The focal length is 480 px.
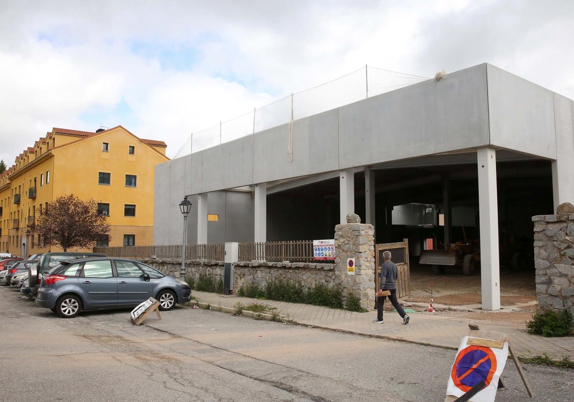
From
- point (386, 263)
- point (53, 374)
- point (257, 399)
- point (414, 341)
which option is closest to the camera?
point (257, 399)

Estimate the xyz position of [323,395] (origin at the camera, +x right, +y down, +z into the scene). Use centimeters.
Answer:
(42, 225, 554)

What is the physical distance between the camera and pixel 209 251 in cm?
1986

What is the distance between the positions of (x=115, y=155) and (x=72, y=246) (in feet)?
46.9

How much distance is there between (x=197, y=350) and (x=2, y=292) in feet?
59.3

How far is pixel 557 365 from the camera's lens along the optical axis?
678 centimetres

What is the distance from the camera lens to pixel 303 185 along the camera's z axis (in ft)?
74.3

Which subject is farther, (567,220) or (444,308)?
(444,308)

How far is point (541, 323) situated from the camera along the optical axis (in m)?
8.84

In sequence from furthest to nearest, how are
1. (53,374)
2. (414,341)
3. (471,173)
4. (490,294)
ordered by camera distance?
(471,173) → (490,294) → (414,341) → (53,374)

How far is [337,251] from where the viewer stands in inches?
538

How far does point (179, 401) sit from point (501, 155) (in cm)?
1365

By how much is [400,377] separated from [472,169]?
18.3m

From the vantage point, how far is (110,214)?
4706cm

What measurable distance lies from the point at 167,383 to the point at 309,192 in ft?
80.4

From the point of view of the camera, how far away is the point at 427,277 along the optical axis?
21891 mm

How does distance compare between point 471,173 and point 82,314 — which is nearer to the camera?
point 82,314

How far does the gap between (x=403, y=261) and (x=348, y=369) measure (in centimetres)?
877

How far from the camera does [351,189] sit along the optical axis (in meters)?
17.6

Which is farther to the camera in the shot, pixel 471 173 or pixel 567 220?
pixel 471 173

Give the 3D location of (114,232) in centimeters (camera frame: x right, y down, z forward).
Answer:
(-1683, 310, 4669)

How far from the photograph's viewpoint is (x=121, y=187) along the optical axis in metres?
48.1

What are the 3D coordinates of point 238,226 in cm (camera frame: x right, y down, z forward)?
(-273, 143, 2719)
